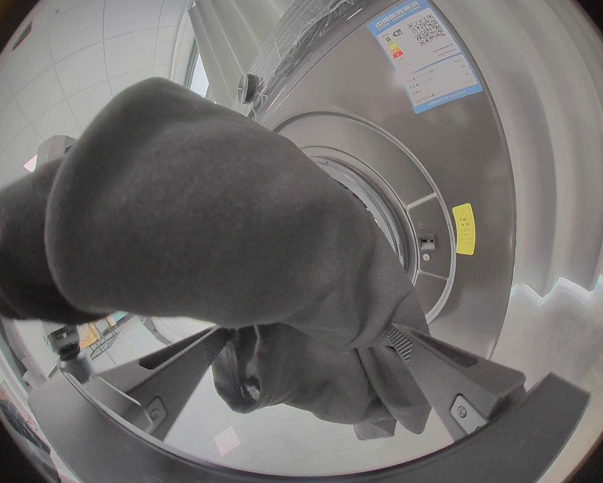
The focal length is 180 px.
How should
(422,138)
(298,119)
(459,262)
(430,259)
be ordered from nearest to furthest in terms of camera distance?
(422,138)
(459,262)
(430,259)
(298,119)

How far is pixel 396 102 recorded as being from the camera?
4.94 inches

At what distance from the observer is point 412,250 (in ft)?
0.655

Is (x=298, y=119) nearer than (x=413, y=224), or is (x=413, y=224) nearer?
(x=413, y=224)

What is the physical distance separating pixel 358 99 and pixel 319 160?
4.03 inches

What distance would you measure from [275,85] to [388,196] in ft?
0.761

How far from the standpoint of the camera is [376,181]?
0.198 metres

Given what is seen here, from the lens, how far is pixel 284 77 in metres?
0.191

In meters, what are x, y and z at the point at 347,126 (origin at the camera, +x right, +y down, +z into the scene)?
(0.054, -0.137, 0.181)

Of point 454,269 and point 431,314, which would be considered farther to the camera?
point 431,314

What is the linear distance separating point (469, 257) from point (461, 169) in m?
0.091

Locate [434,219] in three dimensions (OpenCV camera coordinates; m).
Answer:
(0.143, -0.023, 0.159)

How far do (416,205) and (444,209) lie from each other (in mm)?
32

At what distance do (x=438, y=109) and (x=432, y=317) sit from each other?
0.258 meters

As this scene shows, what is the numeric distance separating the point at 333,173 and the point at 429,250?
160 mm

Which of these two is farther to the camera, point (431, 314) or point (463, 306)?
point (431, 314)

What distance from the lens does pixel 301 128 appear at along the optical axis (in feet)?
0.776

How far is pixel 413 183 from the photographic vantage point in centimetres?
16.0

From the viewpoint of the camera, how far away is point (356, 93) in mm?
147

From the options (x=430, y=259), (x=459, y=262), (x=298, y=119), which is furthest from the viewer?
(x=298, y=119)

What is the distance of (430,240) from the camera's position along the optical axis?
17.4cm

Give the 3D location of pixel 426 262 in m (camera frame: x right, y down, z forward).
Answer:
(0.156, 0.027, 0.189)

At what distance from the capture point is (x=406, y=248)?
0.676 ft
